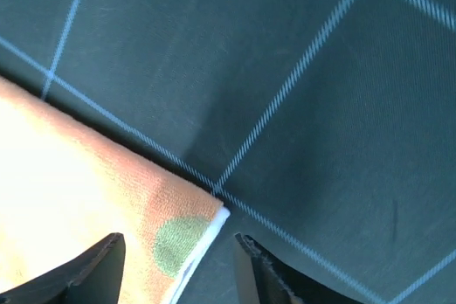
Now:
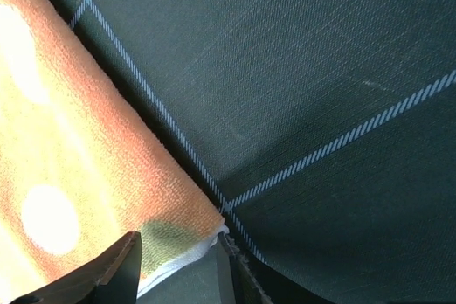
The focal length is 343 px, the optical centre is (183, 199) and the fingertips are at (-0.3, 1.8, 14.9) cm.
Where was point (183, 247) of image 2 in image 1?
[198, 234]
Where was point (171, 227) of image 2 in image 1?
[183, 220]
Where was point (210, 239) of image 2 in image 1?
[218, 221]
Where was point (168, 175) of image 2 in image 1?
[166, 179]
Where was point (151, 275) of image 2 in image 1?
[178, 275]
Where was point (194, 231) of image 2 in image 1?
[202, 217]
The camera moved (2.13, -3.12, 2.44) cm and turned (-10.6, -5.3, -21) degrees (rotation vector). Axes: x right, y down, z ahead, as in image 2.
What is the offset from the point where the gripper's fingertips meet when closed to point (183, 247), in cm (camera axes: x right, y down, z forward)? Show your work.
Match in image 1: (198, 234)
Lens distortion: small
With the camera's turn undone = (198, 234) rotated by (10.6, 5.3, 21) degrees = (227, 181)
Shift in y = 181 - 247 = -66 px
Pixels from centre = 181 - 199 = -18 px
Depth = (focal length × move down - pixels from centre × move ahead) / shift = (343 × (-3.12) - (-18) × 2.44) / (-66) = (-1070.16 - (-43.92)) / (-66) = -1026.24 / (-66) = 15.5 cm
Right of the camera = (x - centre x) × depth / focal length = (183 - 183) × 15.5 / 343 = 0.0 cm
Down from the camera = (y - centre y) × depth / focal length = (247 - 199) × 15.5 / 343 = 2.2 cm
Offset = (right, down, depth) - fingertips = (0.0, 2.2, 15.5) - (-0.3, 1.8, 14.9) = (0.3, 0.4, 0.6) cm
Between the fingers? yes
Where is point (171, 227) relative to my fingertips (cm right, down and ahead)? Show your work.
Match in image 1: (183, 220)
Lens distortion: small
With the camera's turn undone = (183, 220) rotated by (10.6, 5.3, 21) degrees = (218, 162)
Shift in y = 162 - 227 = -65 px
Pixels from centre = 162 - 199 = -37 px
Depth = (focal length × move down - pixels from centre × move ahead) / shift = (343 × (-3.12) - (-37) × 2.44) / (-65) = (-1070.16 - (-90.28)) / (-65) = -979.88 / (-65) = 15.1 cm
Right of the camera = (x - centre x) × depth / focal length = (171 - 183) × 15.1 / 343 = -0.5 cm
Down from the camera = (y - centre y) × depth / focal length = (227 - 199) × 15.1 / 343 = 1.2 cm
Offset = (right, down, depth) - fingertips = (-0.5, 1.2, 15.1) - (-0.3, 1.8, 14.9) = (-0.2, -0.6, 0.2) cm
Between the fingers? maybe
